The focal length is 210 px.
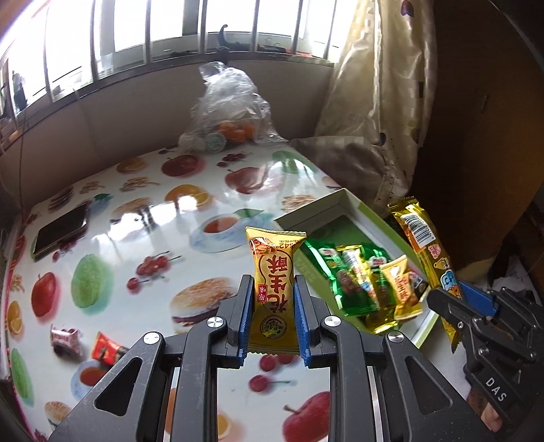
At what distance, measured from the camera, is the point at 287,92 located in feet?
1.859

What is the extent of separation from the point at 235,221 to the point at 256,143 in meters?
0.256

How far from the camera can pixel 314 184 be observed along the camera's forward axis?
38.9 cm

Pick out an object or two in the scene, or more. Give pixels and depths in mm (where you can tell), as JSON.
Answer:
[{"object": "short gold peanut-crisp packet", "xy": [274, 289], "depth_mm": 107}, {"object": "open shallow box", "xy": [341, 199], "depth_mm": 343}, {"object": "clear plastic bag", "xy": [231, 105]}, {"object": "small white-and-red candy", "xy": [65, 339]}, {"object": "printed tabletop", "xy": [142, 211], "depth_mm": 307}, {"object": "dark phone", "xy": [62, 230]}]

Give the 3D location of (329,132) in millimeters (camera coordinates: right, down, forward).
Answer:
(195, -305, 657)

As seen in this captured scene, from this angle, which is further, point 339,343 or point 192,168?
point 192,168

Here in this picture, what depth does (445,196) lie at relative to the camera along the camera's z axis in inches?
25.28

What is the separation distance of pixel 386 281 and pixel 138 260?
334mm

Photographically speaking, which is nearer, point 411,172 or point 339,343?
point 339,343

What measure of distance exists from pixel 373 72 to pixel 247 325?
0.764 m

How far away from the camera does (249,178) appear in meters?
0.386

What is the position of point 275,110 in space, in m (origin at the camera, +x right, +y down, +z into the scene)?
(0.010, -0.343, 0.590)

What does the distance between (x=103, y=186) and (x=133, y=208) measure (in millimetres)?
139

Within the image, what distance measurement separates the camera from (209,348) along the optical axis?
6.2 centimetres

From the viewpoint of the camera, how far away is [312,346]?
0.067m

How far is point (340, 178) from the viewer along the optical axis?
61.7 cm

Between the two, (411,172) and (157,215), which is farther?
(411,172)

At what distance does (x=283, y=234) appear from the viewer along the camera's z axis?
0.422ft
